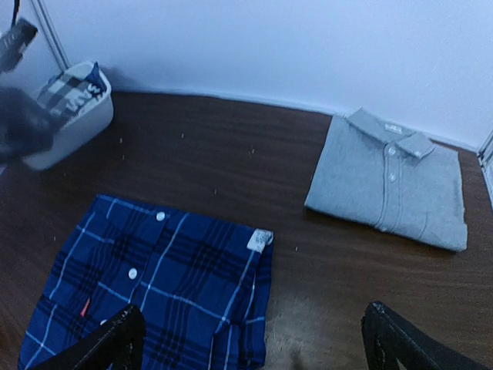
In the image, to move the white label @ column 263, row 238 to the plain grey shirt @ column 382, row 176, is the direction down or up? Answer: up
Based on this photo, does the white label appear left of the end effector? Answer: nope
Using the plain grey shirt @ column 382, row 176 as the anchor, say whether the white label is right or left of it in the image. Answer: left
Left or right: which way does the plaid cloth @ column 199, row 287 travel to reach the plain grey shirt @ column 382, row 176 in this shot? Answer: right
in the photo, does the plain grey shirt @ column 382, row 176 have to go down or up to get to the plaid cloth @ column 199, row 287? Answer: down
